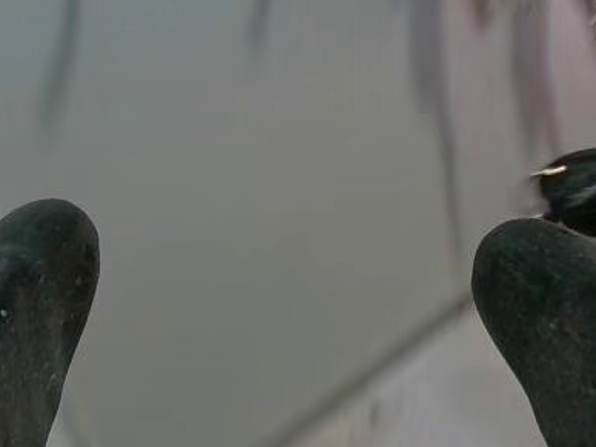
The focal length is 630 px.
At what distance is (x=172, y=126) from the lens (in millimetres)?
158

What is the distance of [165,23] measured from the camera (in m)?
0.15

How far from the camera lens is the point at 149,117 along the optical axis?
0.504ft

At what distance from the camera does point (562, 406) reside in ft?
0.28

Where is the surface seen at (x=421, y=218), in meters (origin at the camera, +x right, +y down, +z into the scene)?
(0.042, -0.002, 0.219)

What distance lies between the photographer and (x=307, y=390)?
0.20 metres

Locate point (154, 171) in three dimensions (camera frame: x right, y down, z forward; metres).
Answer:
(-0.036, -0.013, 0.155)

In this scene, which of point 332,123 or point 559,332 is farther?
point 332,123

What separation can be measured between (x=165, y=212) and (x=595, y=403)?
4.27 inches

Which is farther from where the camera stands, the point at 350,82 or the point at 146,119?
the point at 350,82

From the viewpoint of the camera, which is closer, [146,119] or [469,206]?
[146,119]

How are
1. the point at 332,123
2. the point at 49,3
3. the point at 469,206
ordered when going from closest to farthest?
the point at 49,3 < the point at 332,123 < the point at 469,206

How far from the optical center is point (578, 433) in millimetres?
81

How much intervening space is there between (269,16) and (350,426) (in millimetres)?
132

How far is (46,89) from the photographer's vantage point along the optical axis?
0.452 ft

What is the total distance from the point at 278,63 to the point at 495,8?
0.10 m

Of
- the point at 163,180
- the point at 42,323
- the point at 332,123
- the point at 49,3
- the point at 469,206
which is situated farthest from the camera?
the point at 469,206

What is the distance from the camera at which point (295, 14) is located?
0.18 m

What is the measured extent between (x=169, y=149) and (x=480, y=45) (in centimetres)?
13.1

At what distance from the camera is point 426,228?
0.724 ft

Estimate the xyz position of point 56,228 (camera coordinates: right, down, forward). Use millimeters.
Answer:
(-35, 1, 87)

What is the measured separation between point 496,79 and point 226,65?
0.385ft

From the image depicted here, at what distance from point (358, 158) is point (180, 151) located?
6.3 centimetres
